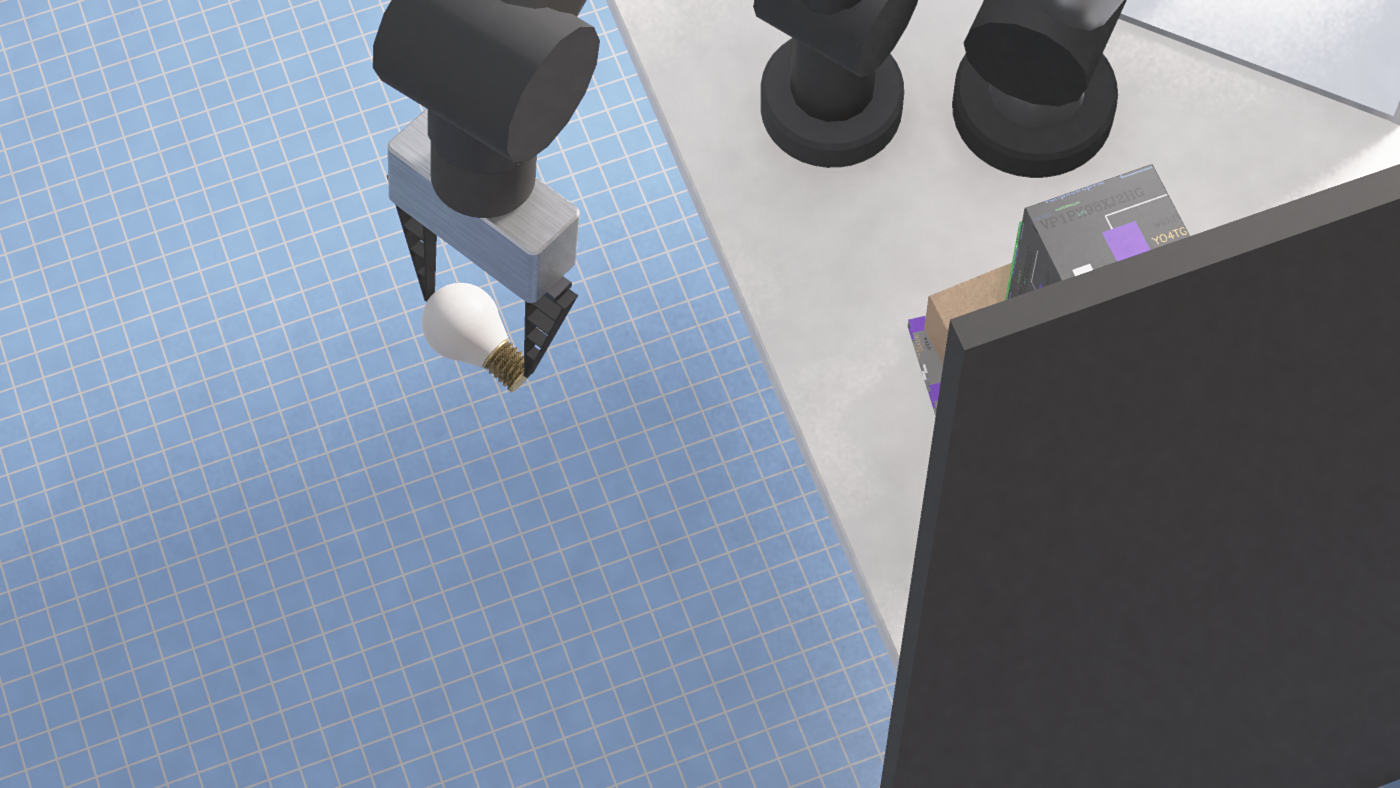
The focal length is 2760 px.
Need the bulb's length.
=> 0.08 metres
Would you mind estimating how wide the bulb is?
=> 0.04 metres
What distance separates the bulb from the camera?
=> 1.81 metres
